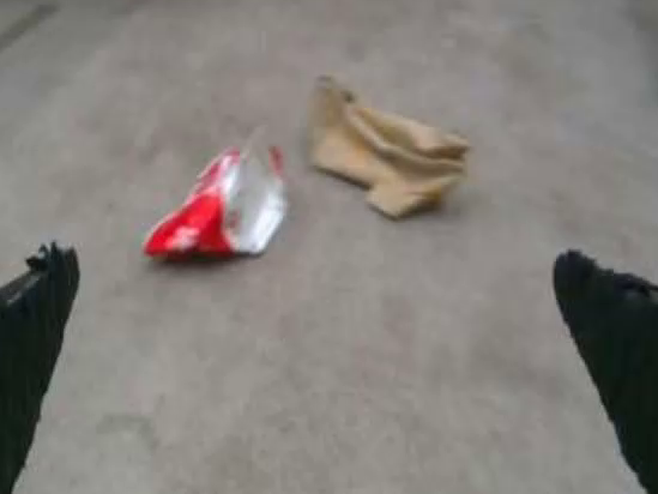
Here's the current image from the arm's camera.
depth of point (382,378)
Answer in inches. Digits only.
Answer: 18.0
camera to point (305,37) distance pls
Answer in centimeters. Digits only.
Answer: 91.6
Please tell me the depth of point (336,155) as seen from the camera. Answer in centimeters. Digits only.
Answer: 64.6
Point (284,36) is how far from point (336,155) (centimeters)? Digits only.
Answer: 32.7
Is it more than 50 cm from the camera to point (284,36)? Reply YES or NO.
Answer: YES.
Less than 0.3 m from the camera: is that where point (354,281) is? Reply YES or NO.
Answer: NO.
